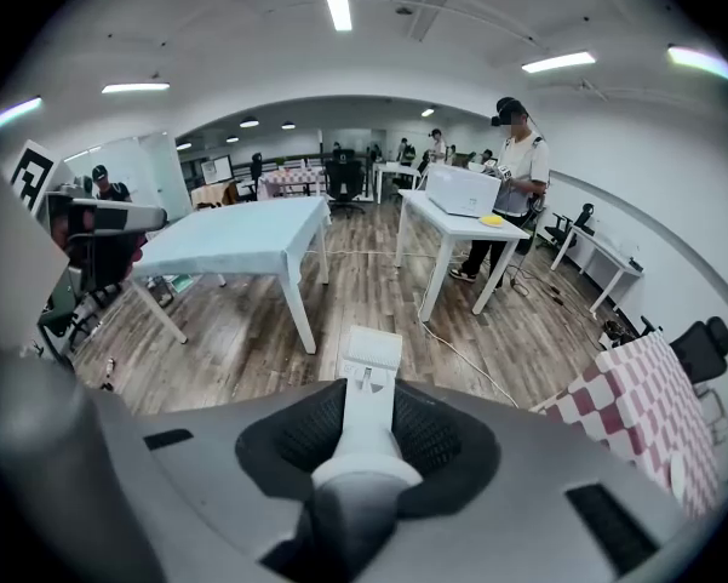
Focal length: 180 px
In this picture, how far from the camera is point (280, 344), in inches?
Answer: around 45.3 inches
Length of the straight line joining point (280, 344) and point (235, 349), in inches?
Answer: around 13.1 inches
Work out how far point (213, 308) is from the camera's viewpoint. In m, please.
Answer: around 1.362 meters
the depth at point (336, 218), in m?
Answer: around 2.856 meters
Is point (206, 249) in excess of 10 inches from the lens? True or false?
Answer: true
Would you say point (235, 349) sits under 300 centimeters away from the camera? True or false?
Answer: true
